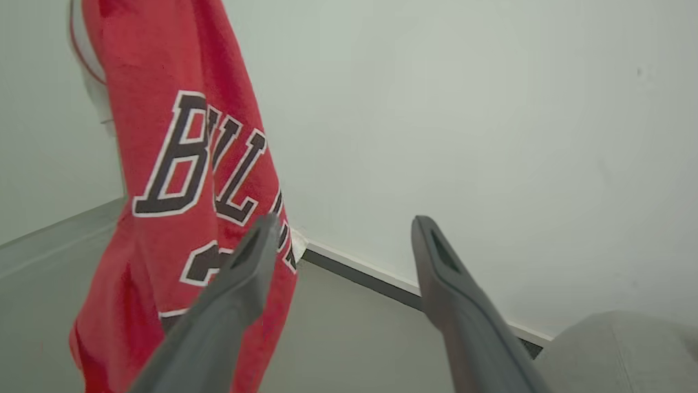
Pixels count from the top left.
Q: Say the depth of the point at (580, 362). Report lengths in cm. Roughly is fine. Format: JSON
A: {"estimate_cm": 37}
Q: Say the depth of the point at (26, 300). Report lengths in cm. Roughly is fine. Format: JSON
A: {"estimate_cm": 69}
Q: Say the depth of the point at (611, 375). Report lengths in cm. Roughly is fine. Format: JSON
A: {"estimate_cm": 33}
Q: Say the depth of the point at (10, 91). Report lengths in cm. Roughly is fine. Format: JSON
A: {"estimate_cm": 62}
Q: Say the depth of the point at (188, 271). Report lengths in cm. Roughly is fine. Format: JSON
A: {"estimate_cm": 18}
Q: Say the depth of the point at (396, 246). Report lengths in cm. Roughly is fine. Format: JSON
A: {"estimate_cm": 79}
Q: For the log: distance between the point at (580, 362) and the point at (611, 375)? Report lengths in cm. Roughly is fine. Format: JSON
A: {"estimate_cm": 5}
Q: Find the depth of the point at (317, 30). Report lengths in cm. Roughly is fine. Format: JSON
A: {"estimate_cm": 69}
